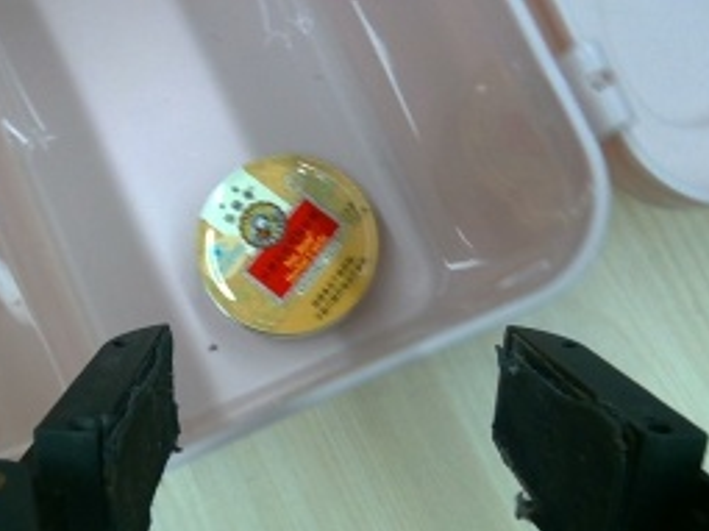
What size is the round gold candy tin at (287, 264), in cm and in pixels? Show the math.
Actual size ≈ 6.9 cm
Edges: (287, 157), (287, 335)
Size in pixels = 335 − 157 = 178 px
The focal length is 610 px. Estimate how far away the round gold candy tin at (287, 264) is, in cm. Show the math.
Distance from the camera = focal length × actual size / size in pixels = 610 × 6.9 / 178 = 23.6 cm
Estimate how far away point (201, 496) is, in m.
0.251
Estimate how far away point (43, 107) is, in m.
0.261
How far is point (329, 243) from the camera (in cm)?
23.0
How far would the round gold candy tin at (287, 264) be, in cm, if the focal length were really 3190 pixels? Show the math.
Distance from the camera = focal length × actual size / size in pixels = 3190 × 6.9 / 178 = 123.7 cm
